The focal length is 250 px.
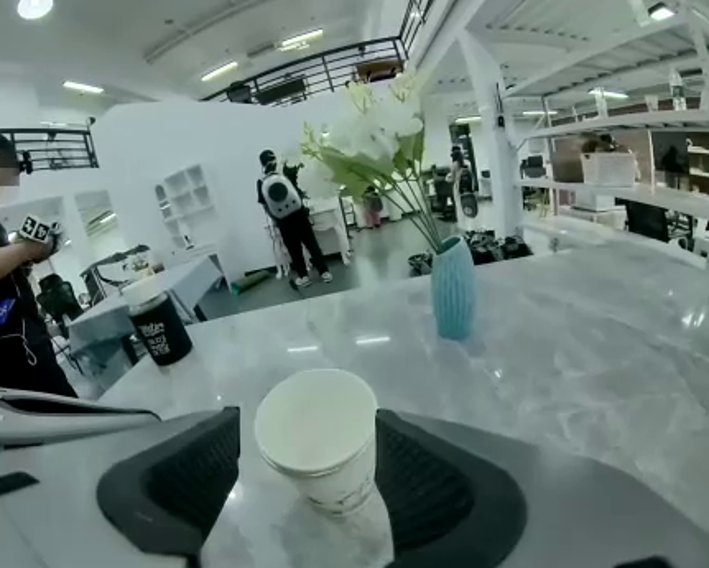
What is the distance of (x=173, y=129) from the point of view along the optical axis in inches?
104.70

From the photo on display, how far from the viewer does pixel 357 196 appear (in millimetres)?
254

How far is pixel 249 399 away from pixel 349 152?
0.29 meters

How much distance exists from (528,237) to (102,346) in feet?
12.04

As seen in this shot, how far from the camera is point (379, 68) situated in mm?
3821

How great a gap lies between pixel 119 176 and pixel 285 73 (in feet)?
11.84

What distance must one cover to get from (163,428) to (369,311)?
38.2 cm

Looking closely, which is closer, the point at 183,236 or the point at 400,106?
the point at 400,106

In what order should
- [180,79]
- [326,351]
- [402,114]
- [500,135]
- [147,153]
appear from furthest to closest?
[180,79] > [147,153] > [500,135] > [326,351] > [402,114]

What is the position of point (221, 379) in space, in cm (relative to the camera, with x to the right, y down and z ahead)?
(-18.7, 13.9, 30.8)

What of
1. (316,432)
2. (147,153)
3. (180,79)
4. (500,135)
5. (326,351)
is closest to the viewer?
(316,432)

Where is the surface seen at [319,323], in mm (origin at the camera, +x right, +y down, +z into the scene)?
(-58, 68, 419)

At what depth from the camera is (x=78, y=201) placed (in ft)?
8.03

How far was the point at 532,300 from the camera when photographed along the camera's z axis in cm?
36.1

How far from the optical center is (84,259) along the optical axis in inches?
98.25

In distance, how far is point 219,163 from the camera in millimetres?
2937

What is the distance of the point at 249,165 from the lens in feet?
9.92

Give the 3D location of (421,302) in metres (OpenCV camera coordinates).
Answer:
(0.115, 0.030, 0.426)

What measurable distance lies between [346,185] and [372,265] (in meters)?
2.78

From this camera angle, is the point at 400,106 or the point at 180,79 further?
the point at 180,79

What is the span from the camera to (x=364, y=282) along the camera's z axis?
2.58 meters

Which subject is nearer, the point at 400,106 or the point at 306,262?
the point at 400,106

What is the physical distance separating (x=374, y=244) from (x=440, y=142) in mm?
2633
